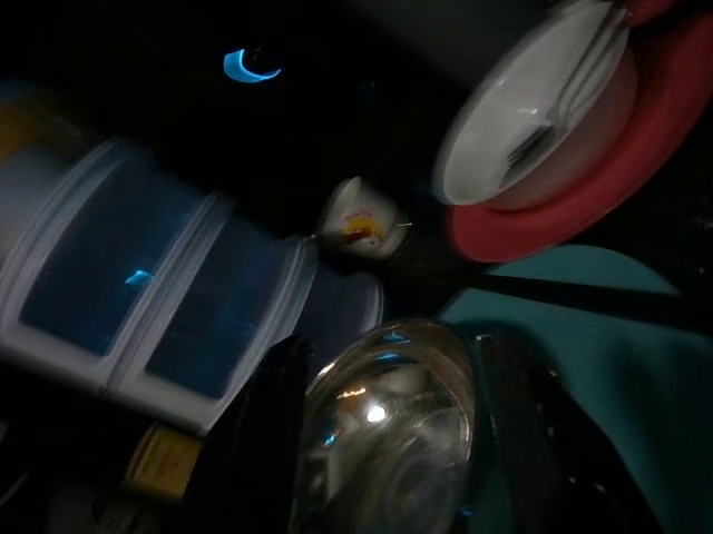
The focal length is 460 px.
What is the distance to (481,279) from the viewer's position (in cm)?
32.7

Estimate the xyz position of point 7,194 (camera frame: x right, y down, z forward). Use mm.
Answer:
(-297, -59, 376)

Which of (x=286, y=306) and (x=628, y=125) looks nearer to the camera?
(x=628, y=125)

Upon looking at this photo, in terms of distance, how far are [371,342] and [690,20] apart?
263 millimetres

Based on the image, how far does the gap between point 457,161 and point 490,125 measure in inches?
1.66

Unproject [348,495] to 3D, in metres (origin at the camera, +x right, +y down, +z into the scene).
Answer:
(-0.007, 0.125, 0.242)

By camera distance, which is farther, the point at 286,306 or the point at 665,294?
the point at 286,306

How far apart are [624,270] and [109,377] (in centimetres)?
41.9

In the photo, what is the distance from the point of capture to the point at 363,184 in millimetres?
520

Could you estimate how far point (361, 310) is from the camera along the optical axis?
0.464m

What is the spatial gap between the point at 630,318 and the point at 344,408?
0.165 metres

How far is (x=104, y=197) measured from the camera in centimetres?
40.9

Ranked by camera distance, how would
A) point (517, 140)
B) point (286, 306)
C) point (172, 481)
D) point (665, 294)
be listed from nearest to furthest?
point (665, 294)
point (517, 140)
point (286, 306)
point (172, 481)

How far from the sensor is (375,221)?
1.704 feet

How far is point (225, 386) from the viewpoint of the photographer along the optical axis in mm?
431

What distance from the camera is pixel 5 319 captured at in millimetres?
378

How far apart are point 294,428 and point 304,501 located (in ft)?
0.611

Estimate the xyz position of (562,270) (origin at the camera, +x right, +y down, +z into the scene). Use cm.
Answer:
(11.5, 0.4, 25.9)

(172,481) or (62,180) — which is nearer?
(62,180)

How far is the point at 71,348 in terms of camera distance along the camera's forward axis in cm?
40.0

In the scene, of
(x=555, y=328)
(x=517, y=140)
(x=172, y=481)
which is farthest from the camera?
(x=172, y=481)

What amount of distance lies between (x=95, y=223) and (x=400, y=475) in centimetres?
34.4

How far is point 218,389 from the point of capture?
0.431 m
